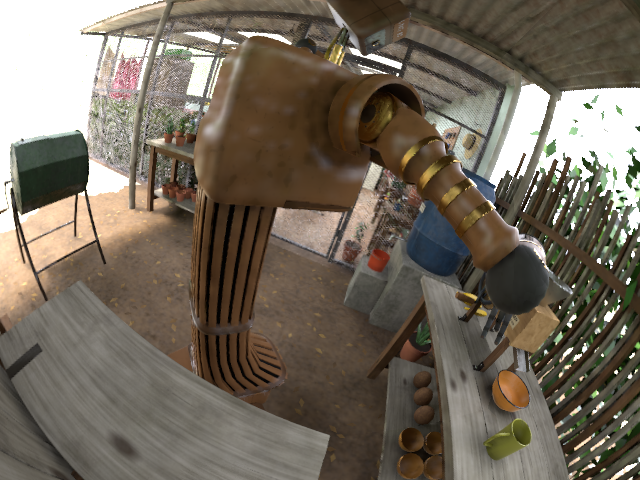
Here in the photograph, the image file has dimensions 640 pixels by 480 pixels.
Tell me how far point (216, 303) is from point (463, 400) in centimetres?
77.1

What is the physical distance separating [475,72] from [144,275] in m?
3.291

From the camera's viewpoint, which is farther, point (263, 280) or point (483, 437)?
point (263, 280)

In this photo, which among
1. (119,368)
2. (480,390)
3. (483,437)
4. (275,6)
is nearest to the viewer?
(119,368)

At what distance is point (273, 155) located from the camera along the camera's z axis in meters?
0.438

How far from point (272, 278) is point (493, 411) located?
1.870m

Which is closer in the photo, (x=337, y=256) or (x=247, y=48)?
(x=247, y=48)

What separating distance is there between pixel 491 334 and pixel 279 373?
1.000 metres

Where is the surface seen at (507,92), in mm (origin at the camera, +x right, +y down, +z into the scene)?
(1735, -1365, 1543)

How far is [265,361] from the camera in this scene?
1.010 m

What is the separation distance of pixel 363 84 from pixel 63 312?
751 mm

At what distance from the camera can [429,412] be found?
0.949m

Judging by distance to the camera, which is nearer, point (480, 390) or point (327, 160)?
point (327, 160)

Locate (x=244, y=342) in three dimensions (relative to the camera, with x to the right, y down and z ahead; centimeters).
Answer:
(-25.5, 34.6, 76.4)

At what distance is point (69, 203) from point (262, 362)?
2.958 metres

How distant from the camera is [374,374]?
4.694 ft

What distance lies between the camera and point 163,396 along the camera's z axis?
0.976ft

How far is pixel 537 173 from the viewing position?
128.2 centimetres

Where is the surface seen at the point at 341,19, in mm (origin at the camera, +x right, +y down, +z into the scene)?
(53, -545, 442)

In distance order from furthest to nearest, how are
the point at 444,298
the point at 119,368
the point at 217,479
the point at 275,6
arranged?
1. the point at 275,6
2. the point at 444,298
3. the point at 119,368
4. the point at 217,479

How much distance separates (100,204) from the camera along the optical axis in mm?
2058

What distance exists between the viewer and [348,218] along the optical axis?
2414mm

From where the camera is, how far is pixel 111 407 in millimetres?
230
